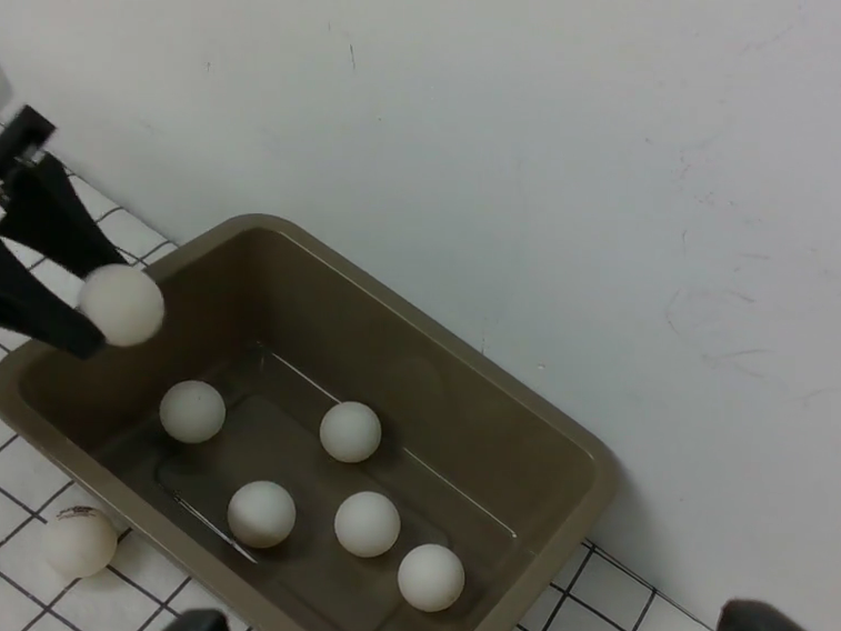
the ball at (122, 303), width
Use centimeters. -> About 4.1 centimeters, judging by the image.
